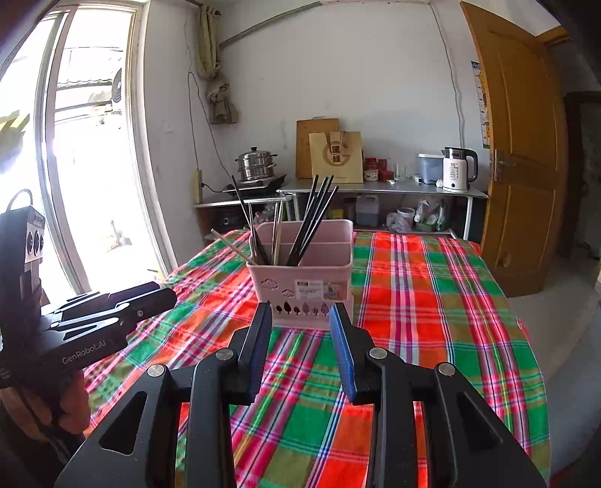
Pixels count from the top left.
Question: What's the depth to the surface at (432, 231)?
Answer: approx. 136.7 cm

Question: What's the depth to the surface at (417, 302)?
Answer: approx. 35.3 cm

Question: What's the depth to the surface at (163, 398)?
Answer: approx. 5.4 cm

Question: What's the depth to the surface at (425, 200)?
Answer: approx. 129.8 cm

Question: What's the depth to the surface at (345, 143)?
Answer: approx. 123.5 cm

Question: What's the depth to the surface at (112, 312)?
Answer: approx. 11.2 cm

